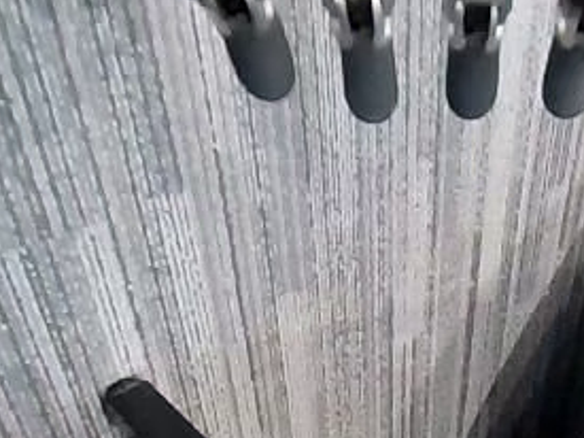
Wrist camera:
- what depth is the spot at [321, 407] at
- approx. 53.4cm
- I'm trying to figure out if the spot at [570, 177] or the spot at [245, 251] is closer to the camera. Which?
- the spot at [245, 251]
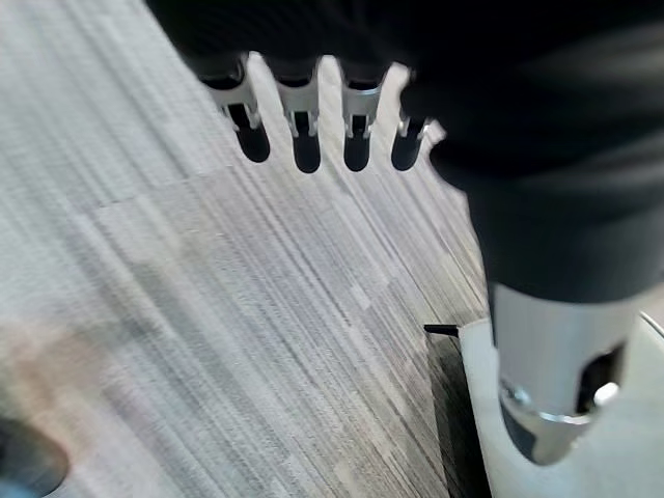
- what depth is the spot at [105, 192] at
- approx. 53.7cm
- I'm trying to figure out if the spot at [218, 28] or the spot at [369, 120] is closer to the camera. Which?
- the spot at [218, 28]
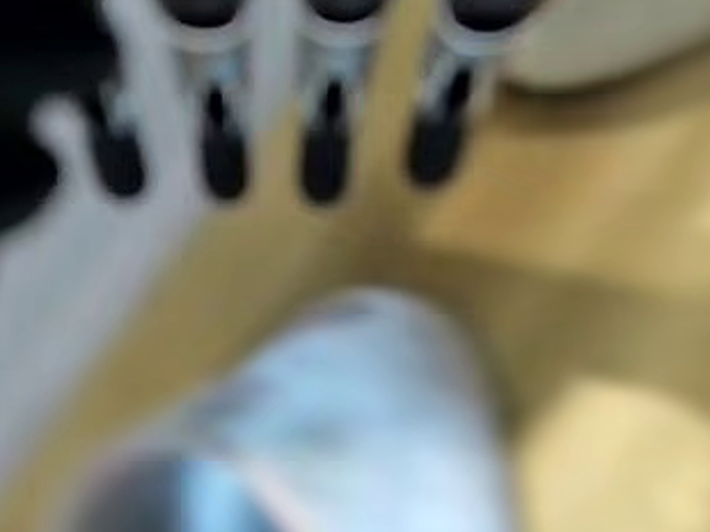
- what depth is the spot at [346, 136] at
- approx. 14.4cm
- I'm trying to figure out if the spot at [319, 530] or the spot at [555, 3] is closer to the camera. Which?
- the spot at [319, 530]
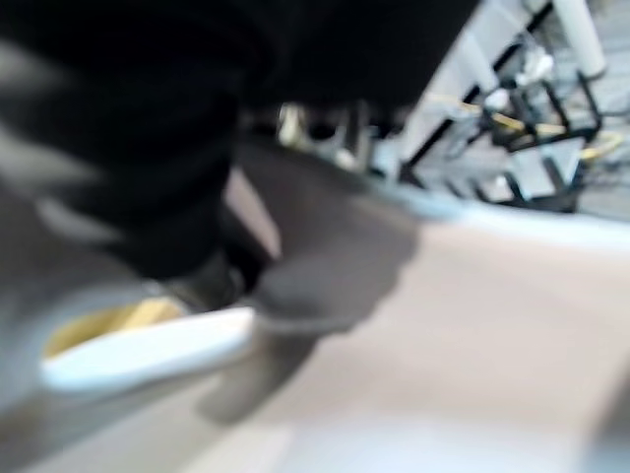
- what depth is the spot at [387, 305] at
- approx. 9.8cm
